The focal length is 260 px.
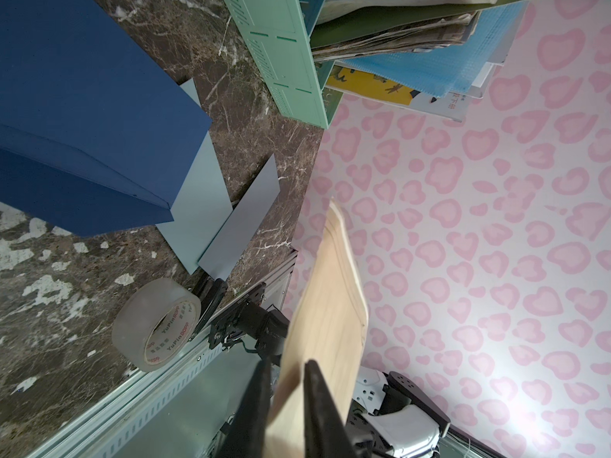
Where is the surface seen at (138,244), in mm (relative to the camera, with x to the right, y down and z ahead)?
(-186, 16, 277)

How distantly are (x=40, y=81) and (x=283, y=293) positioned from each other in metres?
0.791

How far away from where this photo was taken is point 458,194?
0.686 m

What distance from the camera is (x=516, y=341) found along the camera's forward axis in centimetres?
70.8

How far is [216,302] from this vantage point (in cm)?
41.2

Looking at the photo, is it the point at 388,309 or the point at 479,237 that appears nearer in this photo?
the point at 479,237

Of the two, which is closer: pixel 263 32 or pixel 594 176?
pixel 263 32

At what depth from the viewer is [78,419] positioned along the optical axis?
11.37 inches

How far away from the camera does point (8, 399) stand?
21.2cm

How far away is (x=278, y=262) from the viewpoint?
2.380ft

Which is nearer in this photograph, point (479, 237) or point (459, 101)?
point (459, 101)

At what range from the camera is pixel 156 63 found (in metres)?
0.220

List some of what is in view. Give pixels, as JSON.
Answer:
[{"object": "paper", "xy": [324, 318]}]

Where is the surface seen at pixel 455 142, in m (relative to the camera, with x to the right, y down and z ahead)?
(0.364, -0.199, 0.663)

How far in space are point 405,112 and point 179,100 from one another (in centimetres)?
60.1

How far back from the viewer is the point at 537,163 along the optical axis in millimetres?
617

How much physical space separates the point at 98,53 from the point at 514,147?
0.769m

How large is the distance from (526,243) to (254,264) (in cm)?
64.5
